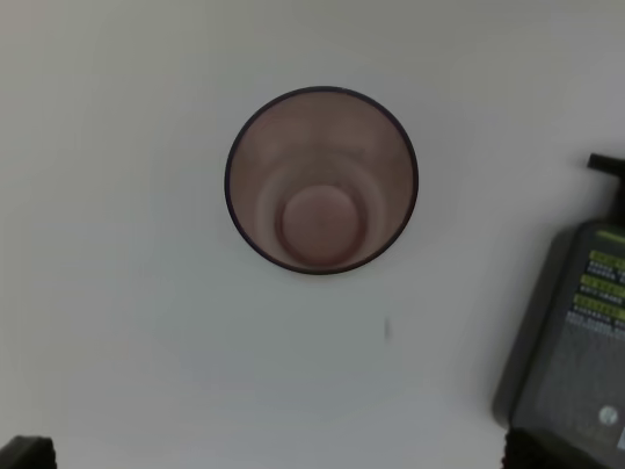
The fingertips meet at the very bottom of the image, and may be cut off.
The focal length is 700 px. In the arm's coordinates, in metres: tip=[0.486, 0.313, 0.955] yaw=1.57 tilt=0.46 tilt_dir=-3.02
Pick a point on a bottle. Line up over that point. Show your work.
Bottle: at (579, 337)
Spot straight below the gripper: (294, 368)
Gap right in the image ≈ 0.122 m
Gap up in the image ≈ 0.015 m
Image right, in the arm's axes = (cos(yaw), sin(yaw)) = (cos(1.57), sin(1.57)) = (0.001, 1.000)
Image up, in the arm's axes = (-sin(yaw), cos(yaw)) = (-1.000, 0.001)
Move = gap right × image right + gap up × image up = 0.122 × (0.001, 1.000) + 0.015 × (-1.000, 0.001) = (-0.015, 0.122) m
New position = tip + move = (0.486, 0.313) + (-0.015, 0.122) = (0.471, 0.435) m
Distance to move = √((-0.015)² + 0.122²) = 0.123 m
Lined up before the move (within 0.02 m)? 0.123 ≥ 0.02, so no
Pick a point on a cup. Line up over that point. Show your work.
Cup: at (322, 179)
Spot straight below the gripper: (294, 368)
Gap right in the image ≈ 0.016 m
Gap up in the image ≈ 0.094 m
Image right, in the arm's axes = (cos(yaw), sin(yaw)) = (cos(1.57), sin(1.57)) = (0.001, 1.000)
Image up, in the arm's axes = (-sin(yaw), cos(yaw)) = (-1.000, 0.001)
Move = gap right × image right + gap up × image up = 0.016 × (0.001, 1.000) + 0.094 × (-1.000, 0.001) = (-0.094, 0.016) m
New position = tip + move = (0.486, 0.313) + (-0.094, 0.016) = (0.392, 0.329) m
Distance to move = √((-0.094)² + 0.016²) = 0.095 m
Lined up before the move (within 0.02 m)? 0.095 ≥ 0.02, so no
